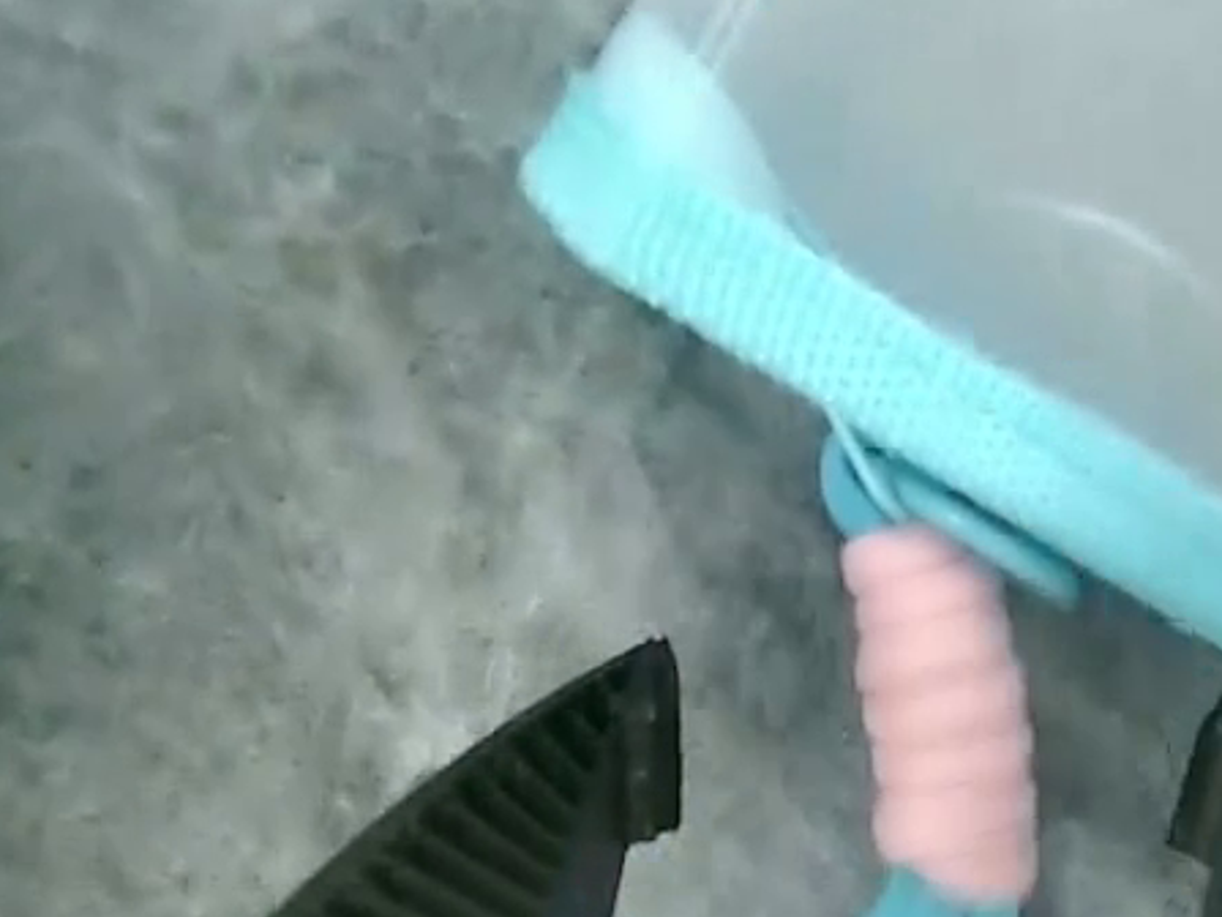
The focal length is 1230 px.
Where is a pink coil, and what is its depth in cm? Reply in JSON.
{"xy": [939, 675], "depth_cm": 12.0}
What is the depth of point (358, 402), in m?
0.126
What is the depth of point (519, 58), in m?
0.118
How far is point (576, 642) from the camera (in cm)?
13.3
